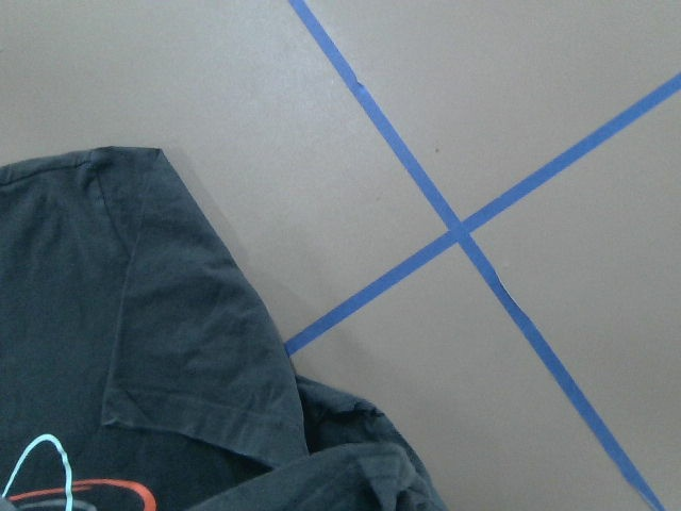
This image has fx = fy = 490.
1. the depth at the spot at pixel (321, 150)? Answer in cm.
36.1 centimeters
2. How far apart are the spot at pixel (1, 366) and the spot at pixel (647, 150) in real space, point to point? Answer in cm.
48.5 centimeters
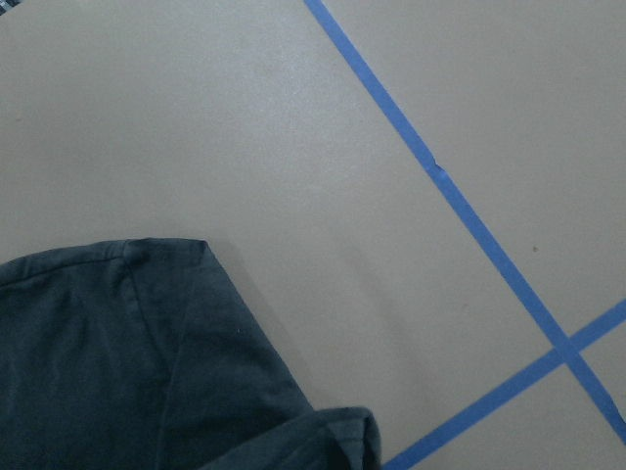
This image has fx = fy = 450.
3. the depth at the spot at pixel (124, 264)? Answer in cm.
28.7 centimeters
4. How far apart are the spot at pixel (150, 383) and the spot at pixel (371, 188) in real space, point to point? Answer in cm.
18.1 centimeters
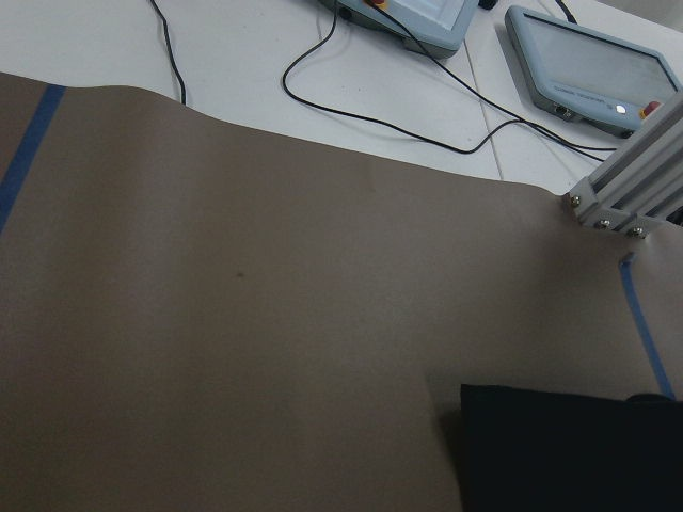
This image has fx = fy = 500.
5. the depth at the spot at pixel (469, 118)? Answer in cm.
60.4 centimeters
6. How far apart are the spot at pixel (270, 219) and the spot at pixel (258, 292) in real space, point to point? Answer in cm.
5.1 centimeters
